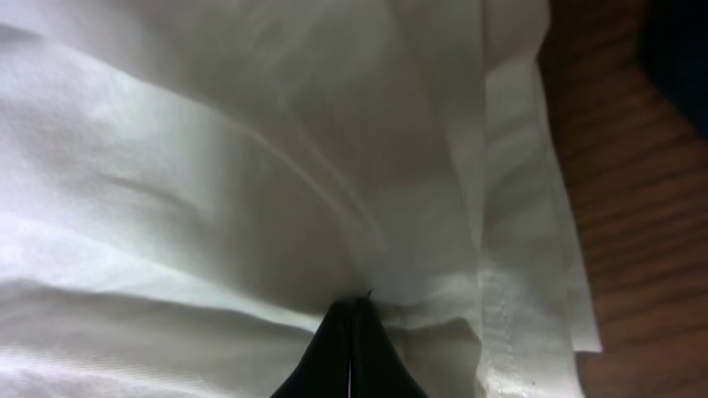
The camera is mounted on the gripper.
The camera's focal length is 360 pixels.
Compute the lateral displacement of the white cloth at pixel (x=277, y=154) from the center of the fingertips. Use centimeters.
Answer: 1.7 cm left
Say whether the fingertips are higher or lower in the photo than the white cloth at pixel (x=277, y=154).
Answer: lower
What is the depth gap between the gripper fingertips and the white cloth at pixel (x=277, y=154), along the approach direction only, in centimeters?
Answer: 1.0 cm
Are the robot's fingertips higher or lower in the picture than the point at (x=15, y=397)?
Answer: higher
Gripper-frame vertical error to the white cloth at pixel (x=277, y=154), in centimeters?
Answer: 4.5 cm up
